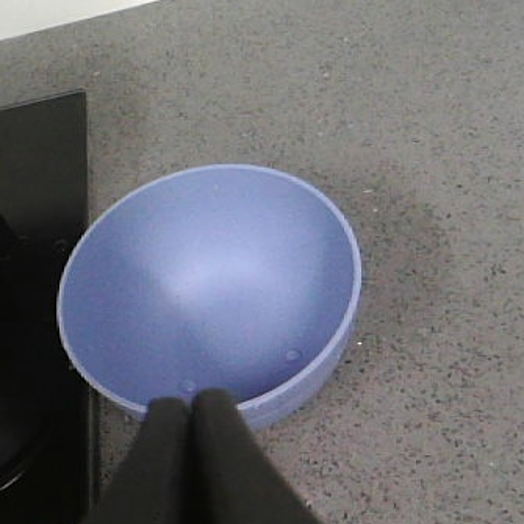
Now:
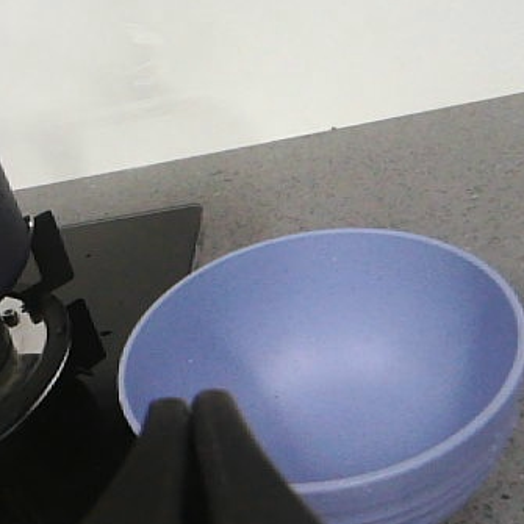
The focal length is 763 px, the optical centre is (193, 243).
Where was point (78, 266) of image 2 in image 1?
out of view
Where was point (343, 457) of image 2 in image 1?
[233, 342]
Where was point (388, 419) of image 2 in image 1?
[264, 310]
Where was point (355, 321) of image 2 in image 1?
[235, 233]
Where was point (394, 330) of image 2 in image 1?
[266, 241]
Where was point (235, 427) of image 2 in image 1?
on the gripper
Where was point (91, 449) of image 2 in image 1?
[33, 353]
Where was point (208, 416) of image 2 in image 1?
on the gripper
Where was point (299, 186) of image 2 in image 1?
[173, 64]
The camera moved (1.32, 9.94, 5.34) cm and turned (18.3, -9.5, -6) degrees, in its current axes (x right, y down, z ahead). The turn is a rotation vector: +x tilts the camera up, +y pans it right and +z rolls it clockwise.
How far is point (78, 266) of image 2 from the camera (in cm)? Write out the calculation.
In image 1: out of view, so can't triangulate
Depth by eye ≈ 51.8 cm
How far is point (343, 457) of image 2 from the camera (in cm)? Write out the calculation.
In image 1: (233, 342)
Lens distortion: small
Without the rotation = (233, 342) rotated by (-18.3, 9.5, 6) degrees = (348, 627)
Parallax in y = 627 − 457 = 170 px
Pixels from centre = 627 − 243 = 384 px
Depth = (focal length × move down − pixels from centre × move ahead) / parallax = (763 × 9.94 − 384 × 5.34) / 170 = (7584.22 − 2050.56) / 170 = 5533.66 / 170 = 32.6 cm
